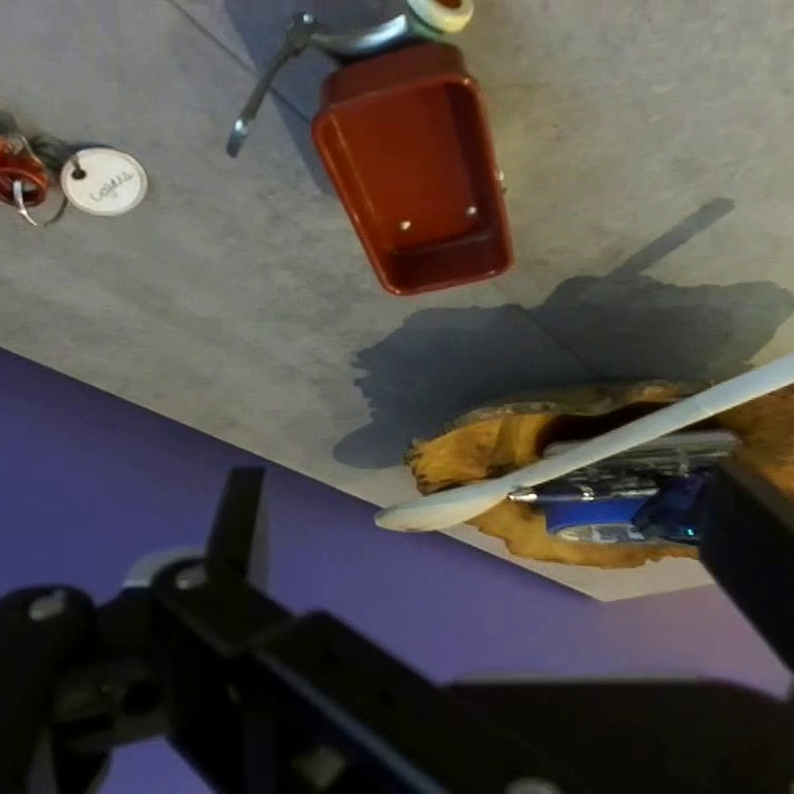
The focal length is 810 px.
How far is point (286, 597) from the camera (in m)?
0.531
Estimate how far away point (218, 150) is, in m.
0.298
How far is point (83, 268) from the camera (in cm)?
35.9
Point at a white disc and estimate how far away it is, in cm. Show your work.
Position in the image: (104, 183)
Edges: (61, 170), (145, 192)
Size in pixels = sqrt((145 - 61)**2 + (192 - 170)**2) = 87 px
Physical size ~ 3.1 cm
Distance = focal length * physical size / size in pixels = 810 * 3.1 / 87 = 28.9 cm
